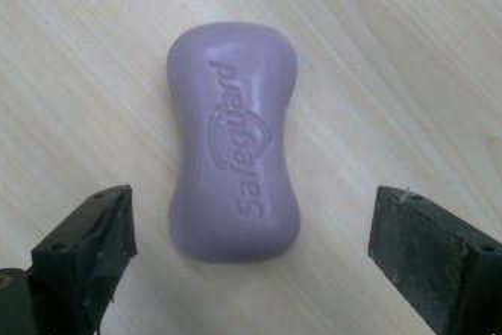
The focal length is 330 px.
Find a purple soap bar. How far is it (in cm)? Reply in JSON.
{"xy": [234, 223], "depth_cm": 11.4}
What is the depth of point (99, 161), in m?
0.151
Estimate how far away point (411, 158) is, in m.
0.157
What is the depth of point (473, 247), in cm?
6.3
